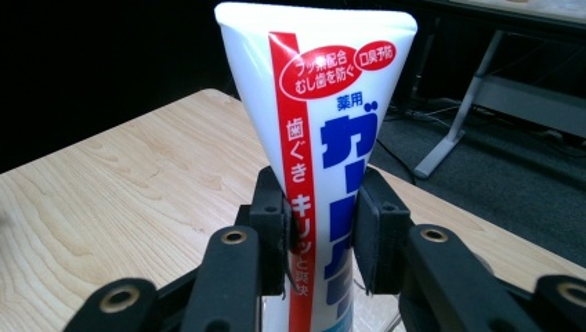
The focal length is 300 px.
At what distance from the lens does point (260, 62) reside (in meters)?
0.068

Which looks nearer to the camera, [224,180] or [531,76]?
[224,180]

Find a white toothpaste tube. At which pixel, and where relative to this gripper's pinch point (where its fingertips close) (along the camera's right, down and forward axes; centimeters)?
(325,116), offset (-0.1, -1.8, -4.0)

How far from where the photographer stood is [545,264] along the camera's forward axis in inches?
13.11

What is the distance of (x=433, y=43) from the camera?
170.8 centimetres

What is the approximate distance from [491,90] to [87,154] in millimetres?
1545

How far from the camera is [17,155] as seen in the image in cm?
76.8

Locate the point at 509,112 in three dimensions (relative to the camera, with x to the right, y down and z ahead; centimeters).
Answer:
(99.2, -24.2, 136.4)

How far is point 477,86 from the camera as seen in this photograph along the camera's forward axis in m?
1.374

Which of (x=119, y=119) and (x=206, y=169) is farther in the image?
(x=119, y=119)

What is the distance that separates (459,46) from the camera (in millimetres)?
1639

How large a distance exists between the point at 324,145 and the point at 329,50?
0.074 feet

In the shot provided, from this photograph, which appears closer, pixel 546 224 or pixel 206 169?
pixel 206 169

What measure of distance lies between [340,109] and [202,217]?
32.8 centimetres

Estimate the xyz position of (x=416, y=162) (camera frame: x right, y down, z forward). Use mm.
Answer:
(615, -16, 1486)

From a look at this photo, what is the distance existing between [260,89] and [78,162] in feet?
1.559

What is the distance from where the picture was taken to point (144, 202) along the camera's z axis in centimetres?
38.1

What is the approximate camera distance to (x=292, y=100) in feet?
0.230
